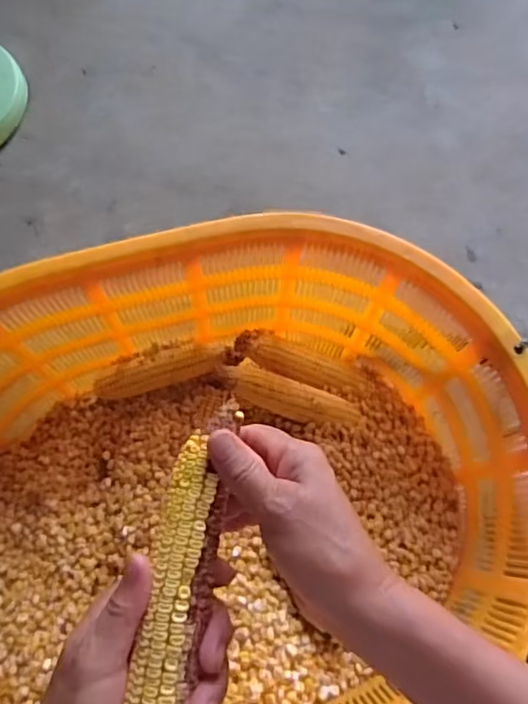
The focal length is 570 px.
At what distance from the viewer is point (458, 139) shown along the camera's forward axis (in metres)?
0.979

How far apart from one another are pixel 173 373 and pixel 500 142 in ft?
2.394

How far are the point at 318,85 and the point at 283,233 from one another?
2.076 feet

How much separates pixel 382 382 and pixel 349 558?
0.445 m

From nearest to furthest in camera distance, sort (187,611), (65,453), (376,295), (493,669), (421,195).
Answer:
(493,669) → (187,611) → (376,295) → (65,453) → (421,195)

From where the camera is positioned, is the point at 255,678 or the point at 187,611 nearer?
the point at 187,611

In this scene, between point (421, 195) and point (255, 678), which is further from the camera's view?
point (421, 195)

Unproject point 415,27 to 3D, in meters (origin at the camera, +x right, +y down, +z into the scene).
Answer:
(0.309, -0.659, 1.090)

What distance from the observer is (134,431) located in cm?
68.8

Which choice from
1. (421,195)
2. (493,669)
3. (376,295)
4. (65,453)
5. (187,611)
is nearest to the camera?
(493,669)

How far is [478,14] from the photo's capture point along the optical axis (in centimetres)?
110.6

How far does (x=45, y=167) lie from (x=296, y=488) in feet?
2.825

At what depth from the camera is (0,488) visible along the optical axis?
65.8 centimetres

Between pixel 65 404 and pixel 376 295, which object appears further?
pixel 65 404

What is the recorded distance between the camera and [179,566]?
0.315 meters

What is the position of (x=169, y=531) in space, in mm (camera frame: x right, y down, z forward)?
(-52, 97, 321)

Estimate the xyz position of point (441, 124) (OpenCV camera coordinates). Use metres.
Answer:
(0.321, -0.412, 0.989)

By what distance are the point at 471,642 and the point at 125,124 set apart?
0.957 m

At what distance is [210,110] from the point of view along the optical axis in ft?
3.306

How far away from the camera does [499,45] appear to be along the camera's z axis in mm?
1078

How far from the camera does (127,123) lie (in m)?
0.986

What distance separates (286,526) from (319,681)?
1.092 feet

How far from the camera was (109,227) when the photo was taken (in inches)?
36.64
